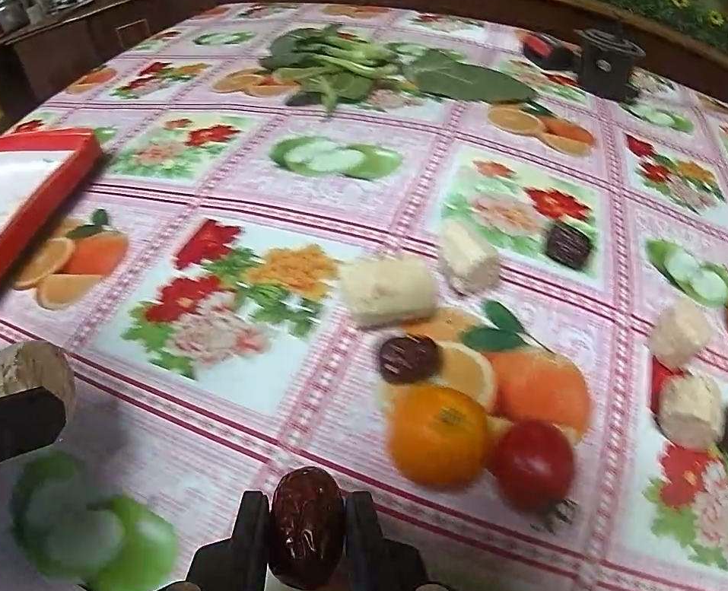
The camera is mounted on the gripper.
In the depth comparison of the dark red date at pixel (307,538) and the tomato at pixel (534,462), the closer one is the dark red date.
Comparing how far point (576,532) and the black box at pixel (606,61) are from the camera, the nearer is point (576,532).
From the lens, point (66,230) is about 0.26 m away.
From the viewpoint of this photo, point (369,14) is 0.52 m away.
